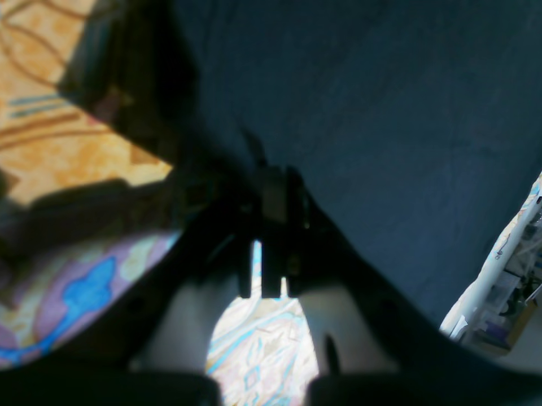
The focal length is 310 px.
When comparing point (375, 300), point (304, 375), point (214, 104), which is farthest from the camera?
point (304, 375)

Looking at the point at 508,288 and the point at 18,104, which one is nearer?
the point at 18,104

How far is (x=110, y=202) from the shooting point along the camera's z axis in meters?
0.087

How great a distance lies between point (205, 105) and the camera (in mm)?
88

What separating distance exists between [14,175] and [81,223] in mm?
20

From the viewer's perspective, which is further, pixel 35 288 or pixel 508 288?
pixel 508 288

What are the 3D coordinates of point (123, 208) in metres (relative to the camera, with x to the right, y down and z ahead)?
(-0.043, 0.002, 0.090)

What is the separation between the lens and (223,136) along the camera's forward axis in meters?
0.096

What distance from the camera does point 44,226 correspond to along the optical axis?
0.254 ft

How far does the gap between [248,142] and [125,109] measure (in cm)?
3.9

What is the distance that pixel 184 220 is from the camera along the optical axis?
105 millimetres

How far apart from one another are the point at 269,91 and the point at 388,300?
0.074m

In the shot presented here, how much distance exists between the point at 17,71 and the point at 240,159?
0.060m

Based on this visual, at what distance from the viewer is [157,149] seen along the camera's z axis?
90 millimetres

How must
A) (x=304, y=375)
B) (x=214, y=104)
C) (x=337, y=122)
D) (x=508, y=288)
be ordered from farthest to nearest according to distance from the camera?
(x=508, y=288)
(x=304, y=375)
(x=337, y=122)
(x=214, y=104)

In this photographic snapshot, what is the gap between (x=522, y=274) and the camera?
4.173 feet

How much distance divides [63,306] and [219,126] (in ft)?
0.228

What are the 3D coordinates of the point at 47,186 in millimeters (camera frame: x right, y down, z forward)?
(-55, -4, 75)

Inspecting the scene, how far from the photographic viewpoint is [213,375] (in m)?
0.151

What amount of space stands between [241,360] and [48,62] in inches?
6.08

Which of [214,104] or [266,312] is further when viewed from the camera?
[266,312]

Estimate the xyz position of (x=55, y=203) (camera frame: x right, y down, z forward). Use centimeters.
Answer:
(-5.5, 0.0, 7.7)

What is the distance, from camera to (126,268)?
0.097 metres
